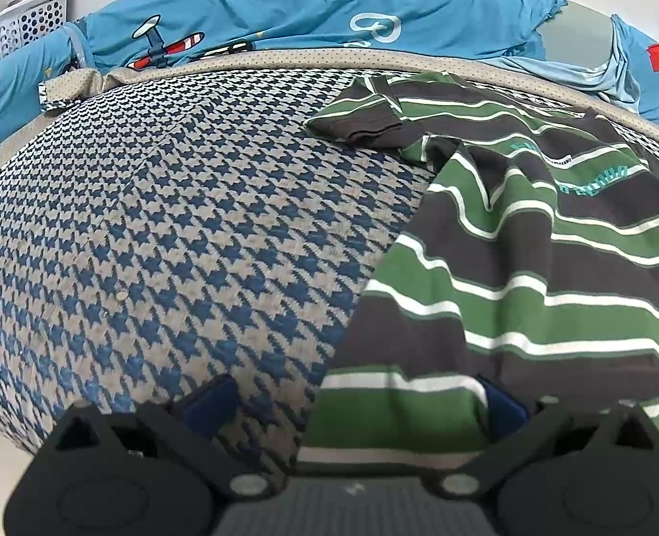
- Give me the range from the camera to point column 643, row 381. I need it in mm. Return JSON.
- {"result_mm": 128}
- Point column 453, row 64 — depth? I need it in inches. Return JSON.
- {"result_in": 16.3}
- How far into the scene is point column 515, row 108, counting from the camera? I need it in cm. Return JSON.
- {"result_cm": 31.4}
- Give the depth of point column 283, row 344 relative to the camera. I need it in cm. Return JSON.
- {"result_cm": 16.7}
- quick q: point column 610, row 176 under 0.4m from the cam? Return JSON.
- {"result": true}
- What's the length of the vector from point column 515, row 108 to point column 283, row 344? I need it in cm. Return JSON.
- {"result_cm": 33.3}
